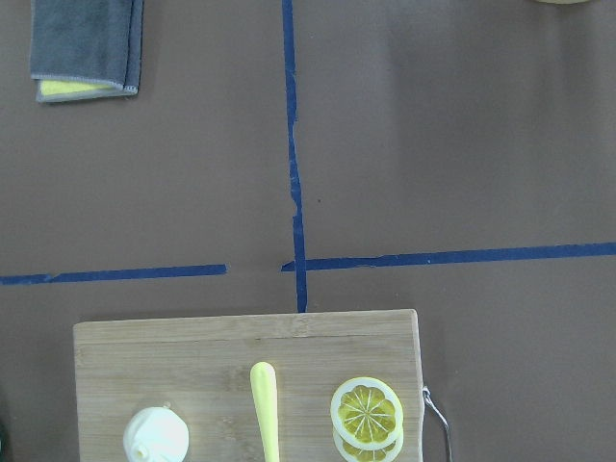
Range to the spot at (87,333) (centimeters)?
43.7 cm.
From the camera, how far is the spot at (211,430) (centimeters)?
40.4 cm.
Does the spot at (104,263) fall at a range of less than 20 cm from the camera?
No.
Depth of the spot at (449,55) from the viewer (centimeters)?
38.2 cm.
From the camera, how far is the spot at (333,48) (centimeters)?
40.5 cm.
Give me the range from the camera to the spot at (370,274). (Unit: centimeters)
39.2 cm.
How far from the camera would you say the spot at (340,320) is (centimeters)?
38.1 cm.
